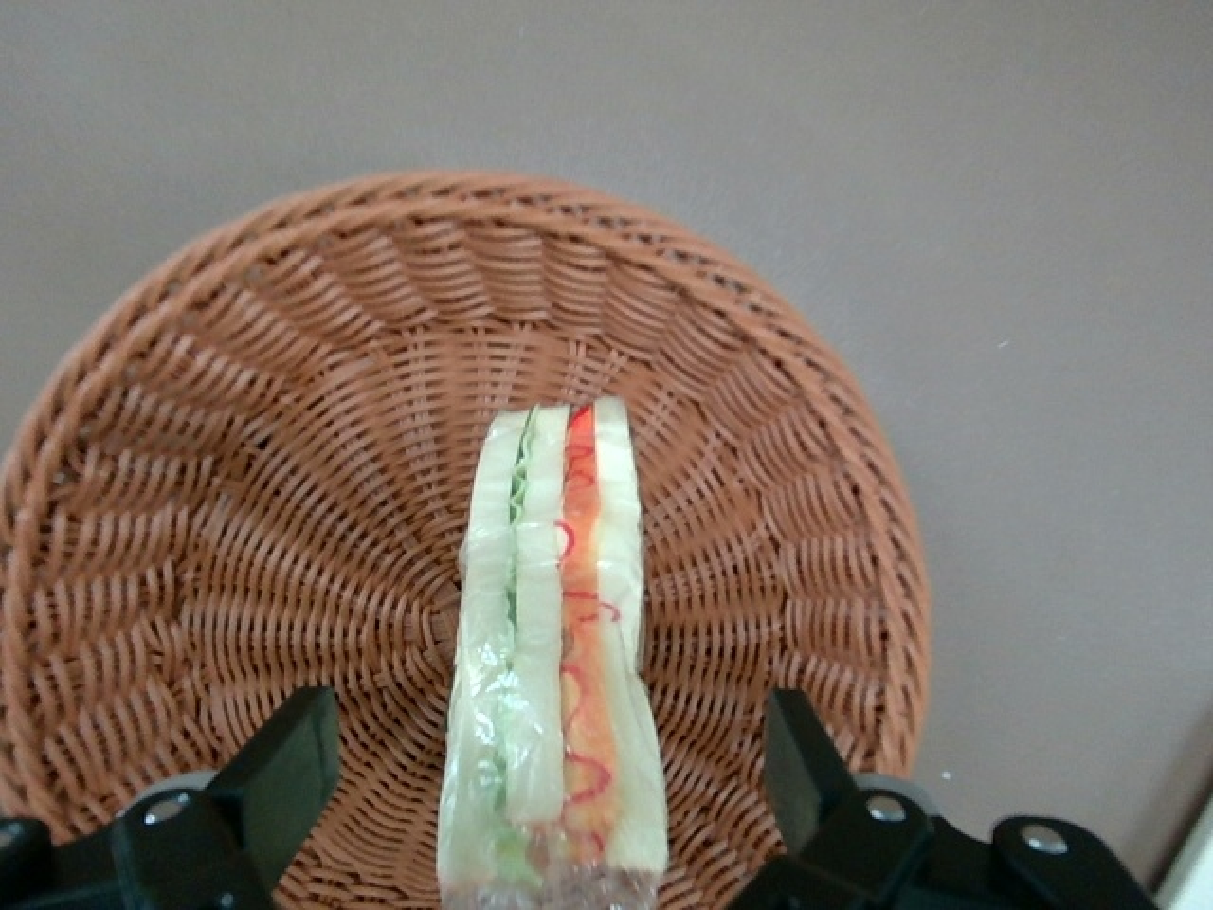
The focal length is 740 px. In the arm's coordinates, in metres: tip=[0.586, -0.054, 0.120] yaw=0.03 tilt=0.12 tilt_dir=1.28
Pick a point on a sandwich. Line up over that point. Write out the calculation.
Sandwich: at (560, 626)
Where the gripper would land: (558, 689)
Offset right in the picture: about 0.000 m
Offset up in the picture: about 0.012 m
Picture right, in the arm's axes = (cos(yaw), sin(yaw)) = (cos(0.03), sin(0.03)) = (1.000, 0.030)
Picture up, in the arm's axes = (-sin(yaw), cos(yaw)) = (-0.030, 1.000)
Move = offset right * picture right + offset up * picture up = 0.000 * (1.000, 0.030) + 0.012 * (-0.030, 1.000) = (0.000, 0.012) m
Goal = tip + move = (0.586, -0.054) + (0.000, 0.012) = (0.586, -0.042) m
Distance to move = sqrt(0.000^2 + 0.012^2) = 0.012 m
Lined up to begin with (within 0.02 m)? 0.012 < 0.02, so yes
